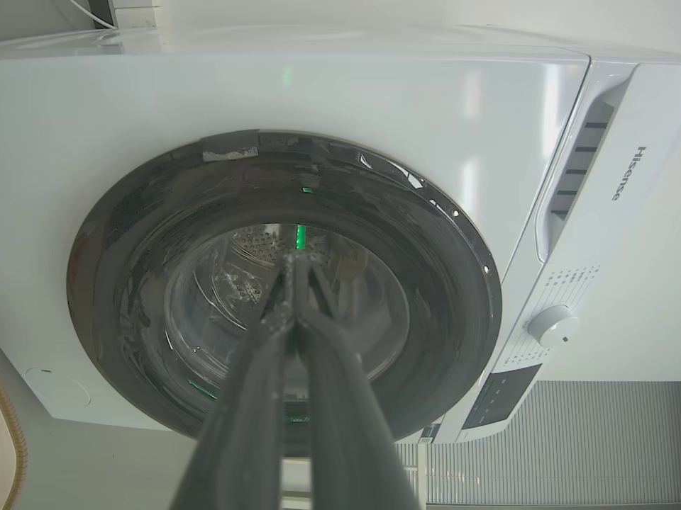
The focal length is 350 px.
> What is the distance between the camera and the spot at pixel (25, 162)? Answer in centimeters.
31.1 centimeters.
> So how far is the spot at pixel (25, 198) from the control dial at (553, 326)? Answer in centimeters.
64.9 centimeters.
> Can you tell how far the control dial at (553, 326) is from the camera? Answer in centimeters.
47.5 centimeters.
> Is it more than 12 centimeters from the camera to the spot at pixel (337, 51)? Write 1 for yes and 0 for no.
1
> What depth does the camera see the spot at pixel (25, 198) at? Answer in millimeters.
333 millimeters.
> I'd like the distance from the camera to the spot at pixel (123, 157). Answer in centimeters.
30.8 centimeters.
